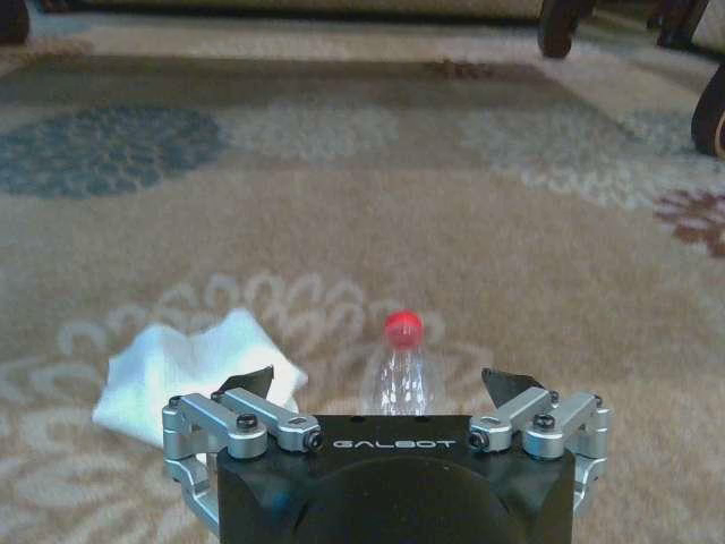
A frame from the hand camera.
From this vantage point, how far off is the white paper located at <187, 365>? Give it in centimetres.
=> Approximately 35.4 cm.
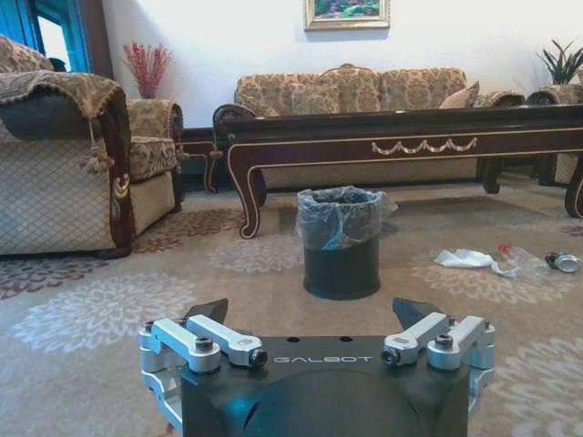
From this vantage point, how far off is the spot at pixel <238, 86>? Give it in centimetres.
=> Approximately 316.0 cm.
